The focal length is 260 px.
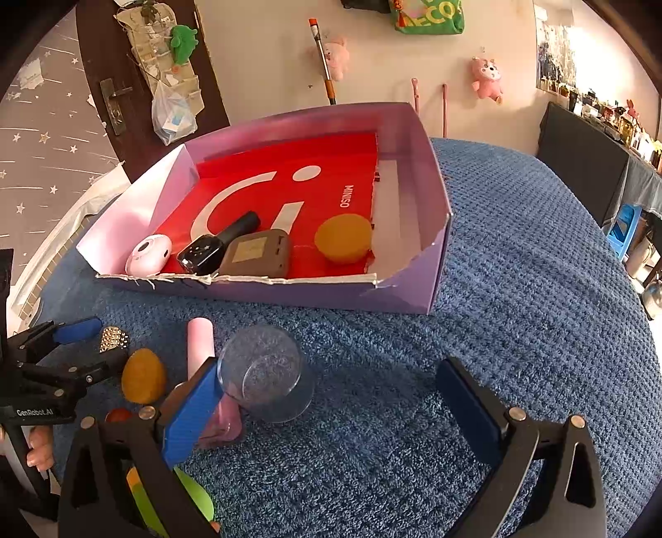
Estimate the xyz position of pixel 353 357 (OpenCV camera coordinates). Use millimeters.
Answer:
(11, 36, 127)

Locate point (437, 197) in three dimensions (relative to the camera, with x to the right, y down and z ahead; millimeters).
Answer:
(49, -41, 105)

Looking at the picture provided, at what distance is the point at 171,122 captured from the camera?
697mm

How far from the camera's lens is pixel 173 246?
0.22 m

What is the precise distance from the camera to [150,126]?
2.243 feet

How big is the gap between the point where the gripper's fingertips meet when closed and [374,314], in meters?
0.03

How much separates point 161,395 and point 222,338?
2.27 inches

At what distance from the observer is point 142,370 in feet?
0.39

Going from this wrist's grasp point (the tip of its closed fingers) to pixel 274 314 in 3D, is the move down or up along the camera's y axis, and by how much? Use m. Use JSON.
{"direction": "up", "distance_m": 0.020}

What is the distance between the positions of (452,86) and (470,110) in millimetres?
158

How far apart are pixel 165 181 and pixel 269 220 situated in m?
0.20

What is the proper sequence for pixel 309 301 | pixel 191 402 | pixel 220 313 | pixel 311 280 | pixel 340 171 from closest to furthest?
pixel 191 402 < pixel 311 280 < pixel 309 301 < pixel 220 313 < pixel 340 171

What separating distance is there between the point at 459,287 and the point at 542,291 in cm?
6.5

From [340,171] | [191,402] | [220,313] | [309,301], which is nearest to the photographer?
[191,402]

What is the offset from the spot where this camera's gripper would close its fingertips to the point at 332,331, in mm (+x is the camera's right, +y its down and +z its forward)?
(-1, -12, 10)

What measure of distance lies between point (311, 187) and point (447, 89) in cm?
121.9

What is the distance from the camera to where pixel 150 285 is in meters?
0.15

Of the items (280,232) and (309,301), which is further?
(280,232)

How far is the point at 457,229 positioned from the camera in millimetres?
175

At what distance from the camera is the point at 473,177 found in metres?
0.22

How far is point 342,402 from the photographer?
11.3 cm

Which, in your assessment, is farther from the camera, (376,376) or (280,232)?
(280,232)

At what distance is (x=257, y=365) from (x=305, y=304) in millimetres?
56

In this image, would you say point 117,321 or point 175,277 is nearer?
point 175,277

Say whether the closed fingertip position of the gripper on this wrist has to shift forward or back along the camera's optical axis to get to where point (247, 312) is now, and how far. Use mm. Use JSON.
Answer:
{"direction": "forward", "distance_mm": 26}

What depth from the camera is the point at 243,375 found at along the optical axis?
0.10 metres

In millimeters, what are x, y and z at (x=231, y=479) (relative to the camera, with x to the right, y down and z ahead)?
(-50, 96, 93)
